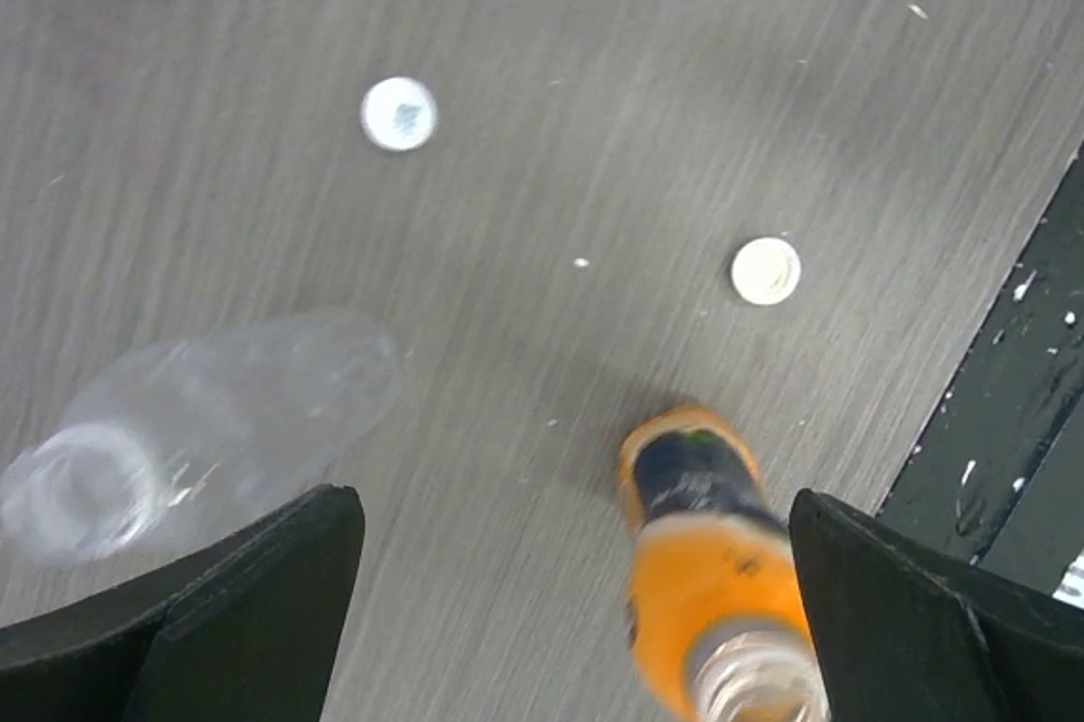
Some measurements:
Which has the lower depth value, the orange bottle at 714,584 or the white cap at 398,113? the orange bottle
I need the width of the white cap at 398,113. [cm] 3.4 centimeters
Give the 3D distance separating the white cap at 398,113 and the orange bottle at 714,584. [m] 0.255 meters
